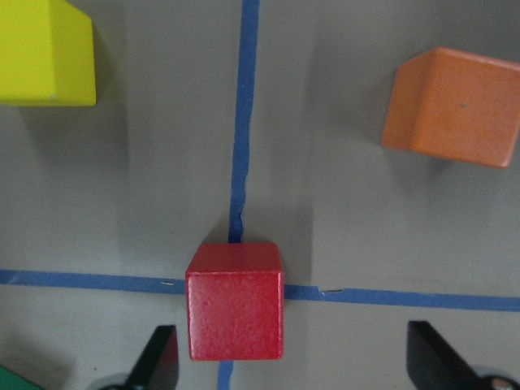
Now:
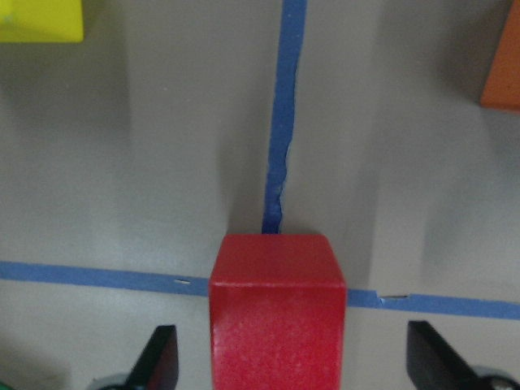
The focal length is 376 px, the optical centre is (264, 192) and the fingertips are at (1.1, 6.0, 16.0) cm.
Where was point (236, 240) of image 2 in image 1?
[208, 247]
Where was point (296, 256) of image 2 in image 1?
[251, 255]
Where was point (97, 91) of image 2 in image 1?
[104, 140]
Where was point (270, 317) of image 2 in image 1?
[229, 296]
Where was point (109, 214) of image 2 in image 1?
[111, 231]
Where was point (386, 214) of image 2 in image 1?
[320, 227]
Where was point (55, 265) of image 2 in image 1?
[67, 272]
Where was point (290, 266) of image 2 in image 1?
[246, 261]
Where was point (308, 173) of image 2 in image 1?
[261, 197]
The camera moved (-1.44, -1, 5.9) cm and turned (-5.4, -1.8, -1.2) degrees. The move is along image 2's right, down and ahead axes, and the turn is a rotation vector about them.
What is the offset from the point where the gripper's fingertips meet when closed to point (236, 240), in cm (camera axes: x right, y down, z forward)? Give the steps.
Same point in image 1: (208, 247)
Lens distortion: small
Corrected for the turn = (208, 247) rotated by (5.4, 1.8, 1.2) degrees = (220, 210)
Parallax in y = 210 - 240 = -30 px
Pixels from centre = 210 - 192 = 18 px
Depth = (focal length × move down - pixels from centre × move ahead) / parallax = (376 × (-1) - 18 × 5.9) / (-30) = (-376 - 106.2) / (-30) = -482.2 / (-30) = 16.1 cm
Right of the camera = (x - centre x) × depth / focal length = (236 - 264) × 16.1 / 376 = -1.2 cm
Down from the camera = (y - centre y) × depth / focal length = (240 - 192) × 16.1 / 376 = 2.1 cm
From the fingertips = (right, down, depth) - fingertips = (-1.2, 2.1, 16.1) - (1.1, 6.0, 16.0) = (-2.3, -3.9, 0.1) cm
Would closing now pinch that exact spot? no
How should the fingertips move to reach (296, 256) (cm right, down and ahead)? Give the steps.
Same point in image 1: (251, 255)
Lens distortion: small
Corrected for the turn = (251, 255) rotated by (5.4, 1.8, 1.2) degrees = (262, 219)
Parallax in y = 219 - 256 = -37 px
Pixels from centre = 219 - 192 = 27 px
Depth = (focal length × move down - pixels from centre × move ahead) / parallax = (376 × (-1) - 27 × 5.9) / (-37) = (-376 - 159.3) / (-37) = -535.3 / (-37) = 14.5 cm
Right of the camera = (x - centre x) × depth / focal length = (296 - 264) × 14.5 / 376 = 1.2 cm
Down from the camera = (y - centre y) × depth / focal length = (256 - 192) × 14.5 / 376 = 2.5 cm
From the fingertips = (right, down, depth) - fingertips = (1.2, 2.5, 14.5) - (1.1, 6.0, 16.0) = (0.1, -3.5, -1.5) cm
Would closing now pinch that exact spot? no
